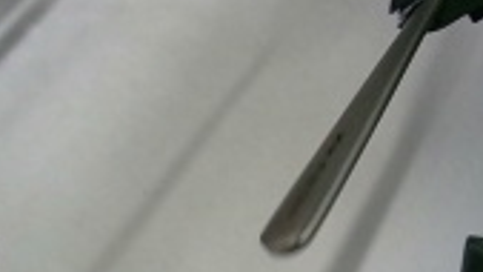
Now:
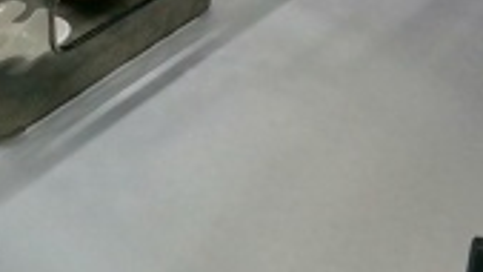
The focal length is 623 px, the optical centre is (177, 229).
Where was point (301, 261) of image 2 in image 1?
[175, 255]
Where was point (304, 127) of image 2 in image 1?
[171, 84]
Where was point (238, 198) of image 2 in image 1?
[101, 189]
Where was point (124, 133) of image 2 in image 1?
out of view
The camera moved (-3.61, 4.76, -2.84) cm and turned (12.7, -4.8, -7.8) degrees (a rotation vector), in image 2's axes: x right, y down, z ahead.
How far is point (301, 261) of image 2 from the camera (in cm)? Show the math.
Match in image 1: (175, 255)
Lens distortion: small
Corrected for the turn = (175, 255) rotated by (-12.7, 4.8, 7.8) degrees = (215, 400)
Disparity in y = 400 - 261 = 139 px
Pixels from centre = 400 - 229 = 171 px
Depth = (focal length * move down - pixels from centre * move ahead) / disparity = (623 * 4.76 - 171 * (-2.84)) / 139 = (2965.48 - (-485.64)) / 139 = 3451.12 / 139 = 24.8 cm
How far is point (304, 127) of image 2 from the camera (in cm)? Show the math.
Match in image 1: (171, 84)
Lens distortion: small
Corrected for the turn = (171, 84) rotated by (-12.7, 4.8, 7.8) degrees = (233, 228)
Disparity in y = 228 - 127 = 101 px
Pixels from centre = 228 - 229 = -1 px
Depth = (focal length * move down - pixels from centre * move ahead) / disparity = (623 * 4.76 - (-1) * (-2.84)) / 101 = (2965.48 - 2.84) / 101 = 2962.64 / 101 = 29.3 cm
